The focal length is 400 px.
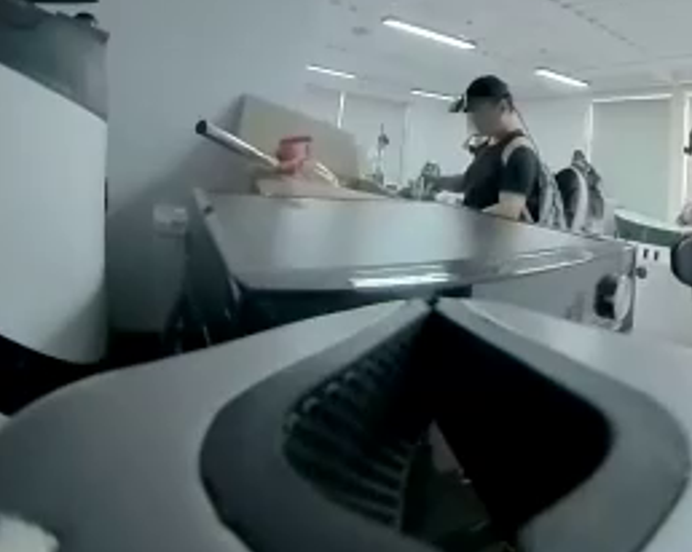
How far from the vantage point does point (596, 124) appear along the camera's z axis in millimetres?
4877

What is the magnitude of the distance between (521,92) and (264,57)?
4.474 m

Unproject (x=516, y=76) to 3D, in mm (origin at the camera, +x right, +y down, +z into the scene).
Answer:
(2249, -2559, 4581)

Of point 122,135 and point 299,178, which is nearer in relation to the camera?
point 299,178

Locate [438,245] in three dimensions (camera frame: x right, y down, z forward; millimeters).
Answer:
(115, -36, 513)

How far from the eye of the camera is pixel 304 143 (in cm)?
121.0

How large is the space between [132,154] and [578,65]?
5403 millimetres

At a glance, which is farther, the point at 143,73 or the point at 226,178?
the point at 226,178

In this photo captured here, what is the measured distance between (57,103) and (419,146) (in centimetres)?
480.8

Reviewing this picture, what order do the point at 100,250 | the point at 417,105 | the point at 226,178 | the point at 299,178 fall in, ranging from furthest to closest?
the point at 417,105, the point at 226,178, the point at 299,178, the point at 100,250

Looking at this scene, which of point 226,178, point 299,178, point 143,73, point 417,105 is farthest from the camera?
point 417,105

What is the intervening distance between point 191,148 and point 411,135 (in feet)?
11.971

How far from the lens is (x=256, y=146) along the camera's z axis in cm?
162.5

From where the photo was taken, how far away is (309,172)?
118.3 cm

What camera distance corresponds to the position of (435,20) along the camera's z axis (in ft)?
12.595

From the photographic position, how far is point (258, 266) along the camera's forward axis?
37.1 centimetres

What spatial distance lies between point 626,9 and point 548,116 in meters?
2.194

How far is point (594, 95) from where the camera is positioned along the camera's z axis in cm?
459.1

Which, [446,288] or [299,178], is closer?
[446,288]

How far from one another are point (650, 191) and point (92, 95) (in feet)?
20.091

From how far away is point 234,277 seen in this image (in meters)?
0.339

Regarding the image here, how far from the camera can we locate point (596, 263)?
49.0 centimetres

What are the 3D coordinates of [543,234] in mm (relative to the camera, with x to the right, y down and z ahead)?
(318, -52, 621)
